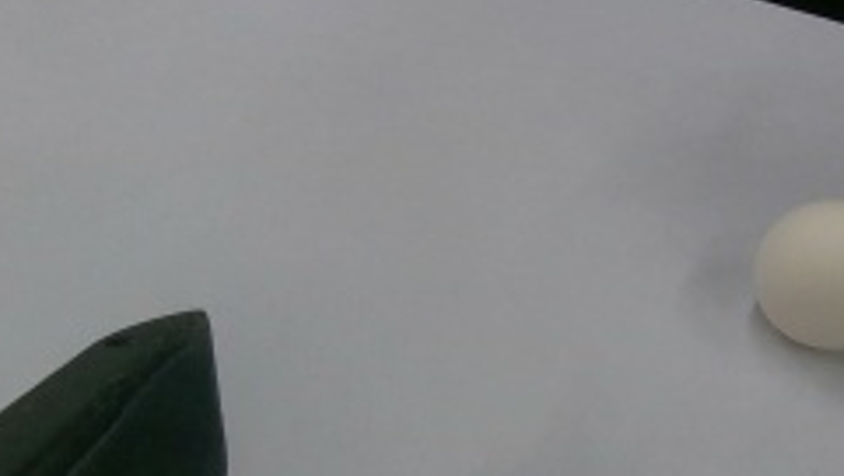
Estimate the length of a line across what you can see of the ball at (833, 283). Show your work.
True size: about 3.8 cm
Edges: (833, 201), (833, 348)
Apparent size = 348 - 201 = 147 px
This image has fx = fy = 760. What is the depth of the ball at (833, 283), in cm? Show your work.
Distance = focal length * true size / apparent size = 760 * 3.8 / 147 = 19.6 cm
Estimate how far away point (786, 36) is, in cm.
38.1
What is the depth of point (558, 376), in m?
0.200
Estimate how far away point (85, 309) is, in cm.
19.7
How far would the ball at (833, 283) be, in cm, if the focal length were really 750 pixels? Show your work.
Distance = focal length * true size / apparent size = 750 * 3.8 / 147 = 19.4 cm
